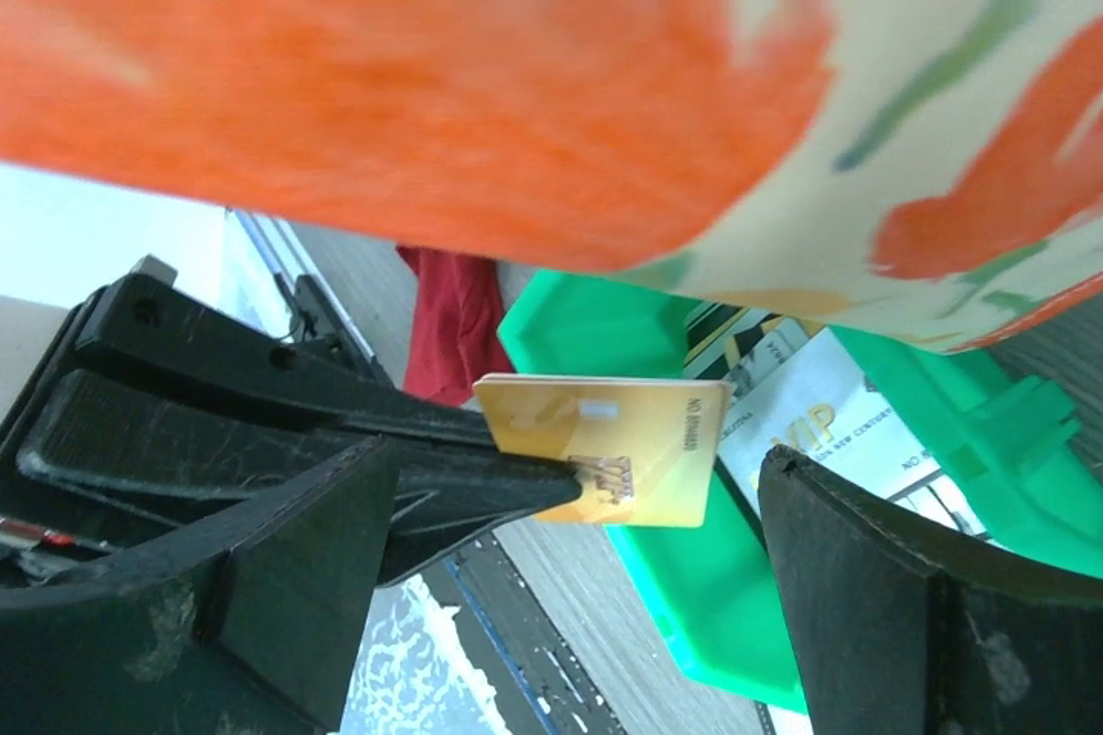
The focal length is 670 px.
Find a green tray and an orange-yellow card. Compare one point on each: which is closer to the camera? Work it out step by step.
Green tray: pixel (593, 328), depth ~ 24.1 cm
Orange-yellow card: pixel (634, 429), depth ~ 16.2 cm
Comparison: 16.2 < 24.1
Closer: orange-yellow card
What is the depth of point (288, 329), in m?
0.615
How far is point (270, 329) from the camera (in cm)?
66.2
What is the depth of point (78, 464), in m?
0.138
